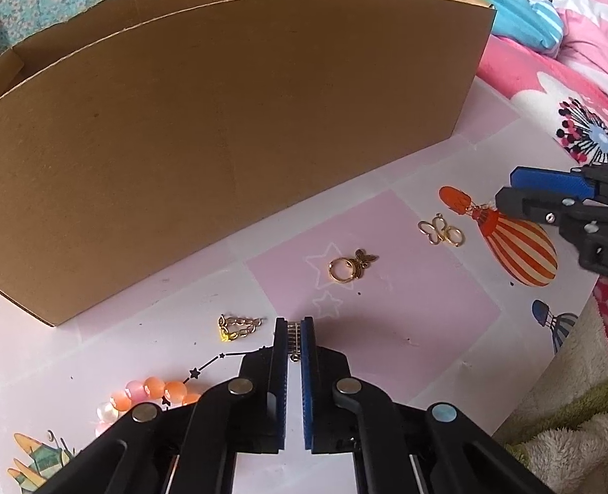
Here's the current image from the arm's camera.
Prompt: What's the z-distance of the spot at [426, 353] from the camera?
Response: Around 12.2 cm

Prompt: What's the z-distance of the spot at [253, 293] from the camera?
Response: Around 13.6 cm

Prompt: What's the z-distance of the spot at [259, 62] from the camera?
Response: Around 8.5 cm

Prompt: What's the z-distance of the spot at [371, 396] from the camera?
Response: Around 6.7 cm

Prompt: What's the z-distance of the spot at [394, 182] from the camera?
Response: Around 17.6 cm

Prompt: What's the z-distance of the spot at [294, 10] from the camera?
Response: Around 7.4 cm

